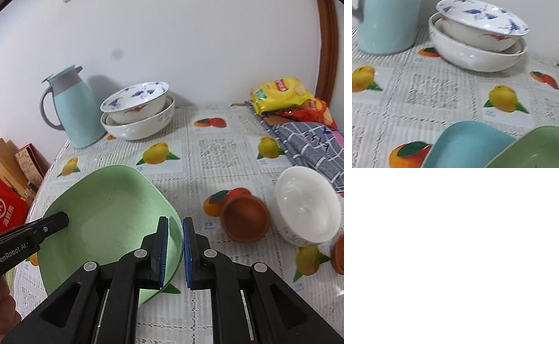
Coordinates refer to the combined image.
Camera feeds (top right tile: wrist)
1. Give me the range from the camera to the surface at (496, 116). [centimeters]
28.1 cm.
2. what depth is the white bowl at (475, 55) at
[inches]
11.9 in.
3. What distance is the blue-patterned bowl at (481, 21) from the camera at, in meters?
0.429 m.
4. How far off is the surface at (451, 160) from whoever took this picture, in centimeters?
20.5 cm.
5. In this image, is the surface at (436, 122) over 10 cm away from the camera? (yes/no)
Yes.
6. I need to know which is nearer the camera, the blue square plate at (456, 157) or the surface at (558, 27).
The blue square plate at (456, 157).
